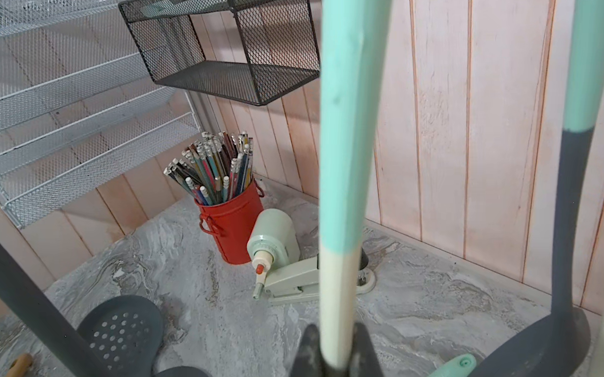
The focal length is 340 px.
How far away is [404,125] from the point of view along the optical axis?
45.5 centimetres

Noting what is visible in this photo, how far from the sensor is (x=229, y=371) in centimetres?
44.8

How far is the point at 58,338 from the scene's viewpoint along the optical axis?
1.019 feet

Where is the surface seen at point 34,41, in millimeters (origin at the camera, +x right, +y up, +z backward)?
(-446, 236, -598)

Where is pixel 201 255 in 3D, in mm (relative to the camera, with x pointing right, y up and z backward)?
(-172, -107, -635)

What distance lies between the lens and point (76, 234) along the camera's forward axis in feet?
2.49

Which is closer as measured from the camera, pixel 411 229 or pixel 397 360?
pixel 397 360

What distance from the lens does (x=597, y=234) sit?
33.4 cm

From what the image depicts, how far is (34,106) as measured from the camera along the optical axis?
0.61m

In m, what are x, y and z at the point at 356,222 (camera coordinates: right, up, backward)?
(0.011, -0.006, -0.067)

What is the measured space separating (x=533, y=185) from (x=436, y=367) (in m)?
0.22

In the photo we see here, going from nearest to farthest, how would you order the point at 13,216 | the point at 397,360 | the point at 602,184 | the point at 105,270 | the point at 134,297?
the point at 602,184, the point at 397,360, the point at 134,297, the point at 13,216, the point at 105,270

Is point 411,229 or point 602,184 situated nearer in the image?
point 602,184

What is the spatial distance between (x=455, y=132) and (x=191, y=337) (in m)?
0.44

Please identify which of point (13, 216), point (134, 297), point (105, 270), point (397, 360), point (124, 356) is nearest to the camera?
point (397, 360)

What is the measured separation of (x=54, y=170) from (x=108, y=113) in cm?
12.5

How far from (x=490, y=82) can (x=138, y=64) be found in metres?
0.64

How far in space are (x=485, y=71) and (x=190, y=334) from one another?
1.632 feet

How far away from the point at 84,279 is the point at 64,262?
126mm

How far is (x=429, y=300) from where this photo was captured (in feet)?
1.42

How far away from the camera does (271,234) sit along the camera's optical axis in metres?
0.49

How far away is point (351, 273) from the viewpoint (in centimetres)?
7.3

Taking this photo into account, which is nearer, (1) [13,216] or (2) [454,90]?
(2) [454,90]
